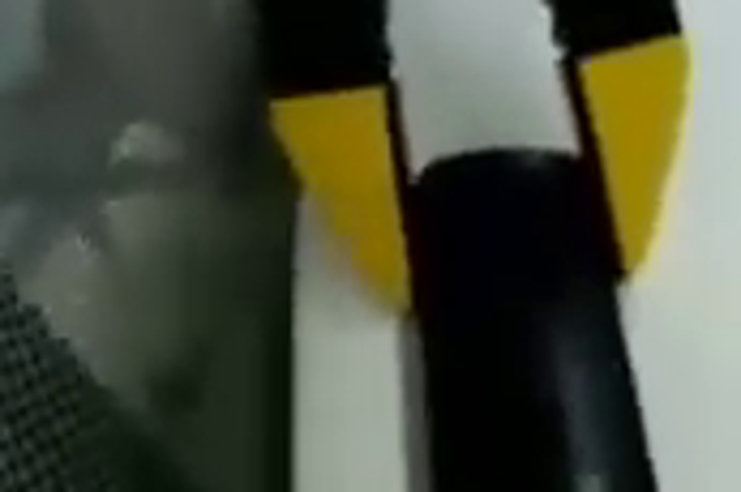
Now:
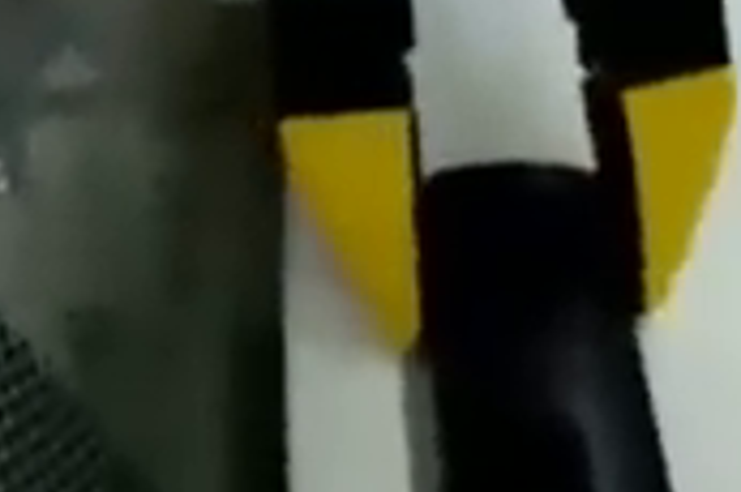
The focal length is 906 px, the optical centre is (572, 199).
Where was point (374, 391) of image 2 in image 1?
[377, 374]
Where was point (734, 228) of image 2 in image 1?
[728, 208]
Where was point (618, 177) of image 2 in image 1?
[590, 149]
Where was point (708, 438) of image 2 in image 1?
[701, 406]
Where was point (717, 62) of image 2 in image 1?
[668, 30]
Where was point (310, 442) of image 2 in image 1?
[316, 424]
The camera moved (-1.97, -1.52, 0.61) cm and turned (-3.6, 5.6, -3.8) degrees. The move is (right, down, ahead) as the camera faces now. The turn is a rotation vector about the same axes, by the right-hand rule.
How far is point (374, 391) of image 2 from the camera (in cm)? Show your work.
Same point in image 1: (377, 374)
Lens distortion: small
Without the rotation = (377, 374) rotated by (3.6, -5.6, 3.8) degrees = (275, 303)
Shift in x = 275 - 374 = -99 px
Pixels from centre = 275 - 572 = -297 px
Depth = (focal length * move right - pixels from centre * move ahead) / shift = (906 * (-1.97) - (-297) * 0.61) / (-99) = (-1784.82 - (-181.17)) / (-99) = -1603.65 / (-99) = 16.2 cm
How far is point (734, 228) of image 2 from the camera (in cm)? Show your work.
Same point in image 1: (728, 208)
Lens distortion: small
Without the rotation = (728, 208) rotated by (3.6, -5.6, 3.8) degrees = (639, 159)
Shift in x = 639 - 734 = -95 px
Pixels from centre = 639 - 572 = 67 px
Depth = (focal length * move right - pixels from centre * move ahead) / shift = (906 * (-1.97) - 67 * 0.61) / (-95) = (-1784.82 - 40.87) / (-95) = -1825.69 / (-95) = 19.2 cm
